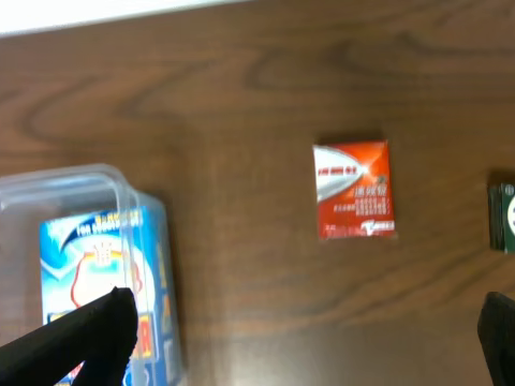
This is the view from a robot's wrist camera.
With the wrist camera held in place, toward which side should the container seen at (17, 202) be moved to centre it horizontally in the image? right
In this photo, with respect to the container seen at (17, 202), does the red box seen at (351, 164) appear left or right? right
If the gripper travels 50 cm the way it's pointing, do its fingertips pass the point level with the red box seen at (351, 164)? yes
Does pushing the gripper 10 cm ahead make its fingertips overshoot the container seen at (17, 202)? no
